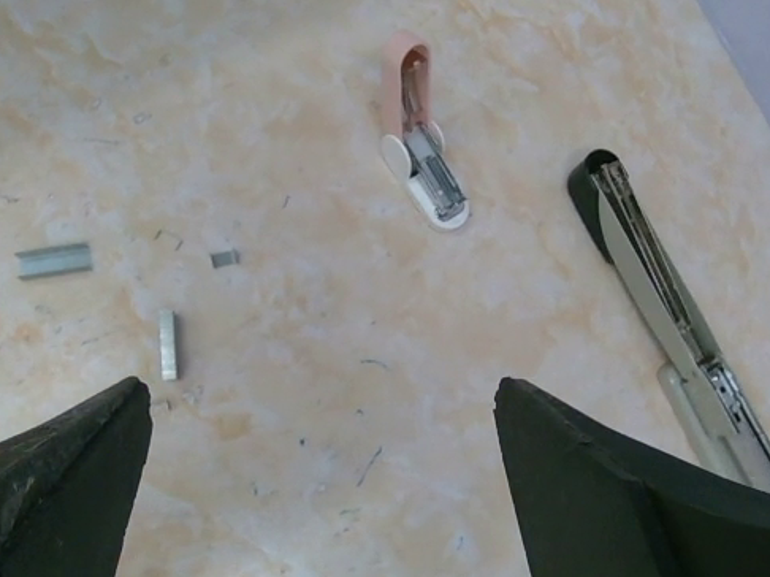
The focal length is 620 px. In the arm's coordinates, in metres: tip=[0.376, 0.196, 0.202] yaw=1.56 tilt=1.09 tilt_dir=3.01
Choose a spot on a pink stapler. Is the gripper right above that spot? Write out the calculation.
Pink stapler: at (412, 143)
Where the gripper would land: (248, 413)
Gap right in the image ~ 0.082 m
Gap up in the image ~ 0.149 m
Image right, in the arm's axes = (cos(yaw), sin(yaw)) = (cos(1.56), sin(1.56)) = (0.011, 1.000)
Image up, in the arm's axes = (-sin(yaw), cos(yaw)) = (-1.000, 0.011)
Move = gap right * image right + gap up * image up = 0.082 * (0.011, 1.000) + 0.149 * (-1.000, 0.011) = (-0.148, 0.084) m
New position = tip + move = (0.376, 0.196) + (-0.148, 0.084) = (0.228, 0.280) m
Length of the move = sqrt((-0.148)**2 + 0.084**2) = 0.170 m
Lined up (within 0.02 m)? 0.170 >= 0.02, so no
